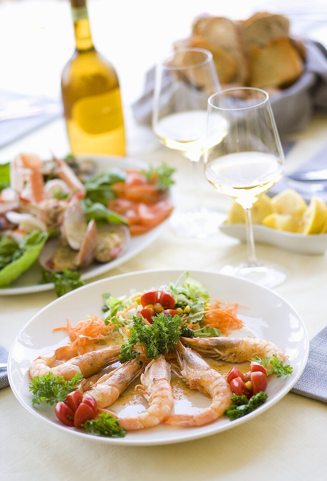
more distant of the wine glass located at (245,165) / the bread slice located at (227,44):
The bread slice.
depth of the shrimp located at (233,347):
73.8 centimeters.
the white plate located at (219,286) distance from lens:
84.2 centimeters.
